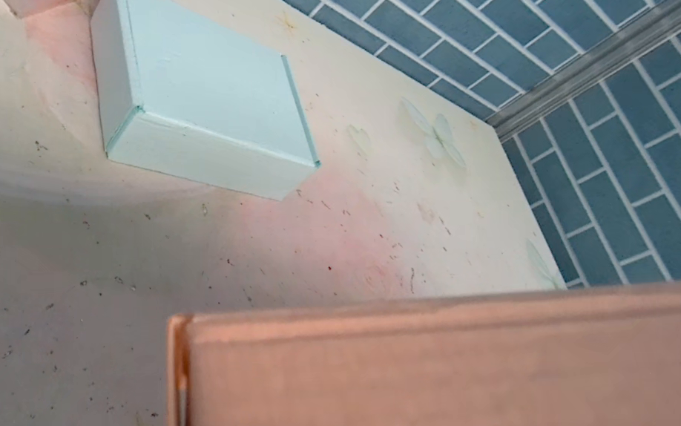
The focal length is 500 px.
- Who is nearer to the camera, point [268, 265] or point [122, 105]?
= point [122, 105]
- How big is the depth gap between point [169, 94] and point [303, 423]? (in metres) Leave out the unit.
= 0.215
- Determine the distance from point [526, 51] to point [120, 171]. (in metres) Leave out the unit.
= 0.707
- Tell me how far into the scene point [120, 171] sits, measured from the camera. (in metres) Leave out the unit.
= 0.285
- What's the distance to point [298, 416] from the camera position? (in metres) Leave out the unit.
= 0.071
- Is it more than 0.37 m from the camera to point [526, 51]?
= Yes
